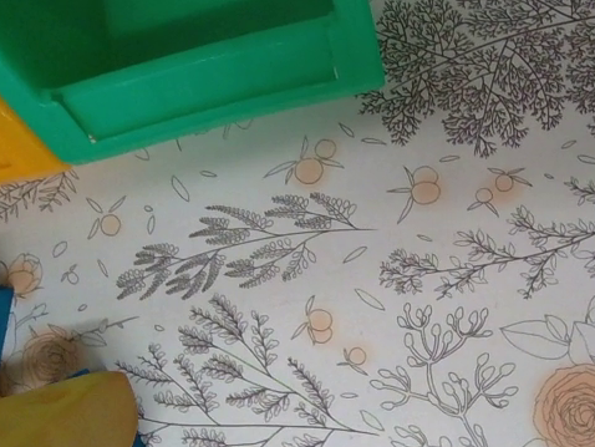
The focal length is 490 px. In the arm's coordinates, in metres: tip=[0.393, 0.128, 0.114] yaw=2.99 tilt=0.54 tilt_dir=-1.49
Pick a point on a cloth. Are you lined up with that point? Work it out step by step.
Cloth: pixel (492, 222)
Where the gripper would land: (409, 320)
Error right in the picture ≈ 0.033 m
Error up in the picture ≈ 0.038 m
Picture right, in the arm's axes = (cos(yaw), sin(yaw)) = (cos(2.99), sin(2.99)) = (-0.989, 0.151)
Picture up, in the arm's axes = (-sin(yaw), cos(yaw)) = (-0.151, -0.989)
Move = error right × picture right + error up × picture up = 0.033 × (-0.989, 0.151) + 0.038 × (-0.151, -0.989) = (-0.038, -0.033) m
Goal = tip + move = (0.393, 0.128) + (-0.038, -0.033) = (0.355, 0.095) m
Distance to move = √((-0.038)² + (-0.033)²) = 0.050 m
Lined up (within 0.02 m)? 0.050 ≥ 0.02, so no
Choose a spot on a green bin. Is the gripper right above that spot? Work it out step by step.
Green bin: pixel (218, 98)
Where the gripper would land: (409, 320)
Error right in the picture ≈ -0.061 m
Error up in the picture ≈ 0.080 m
Picture right, in the arm's axes = (cos(yaw), sin(yaw)) = (cos(2.99), sin(2.99)) = (-0.989, 0.151)
Picture up, in the arm's axes = (-sin(yaw), cos(yaw)) = (-0.151, -0.989)
Move = error right × picture right + error up × picture up = -0.061 × (-0.989, 0.151) + 0.080 × (-0.151, -0.989) = (0.048, -0.088) m
Goal = tip + move = (0.393, 0.128) + (0.048, -0.088) = (0.441, 0.040) m
Distance to move = √(0.048² + (-0.088)²) = 0.100 m
Lined up (within 0.02 m)? 0.100 ≥ 0.02, so no
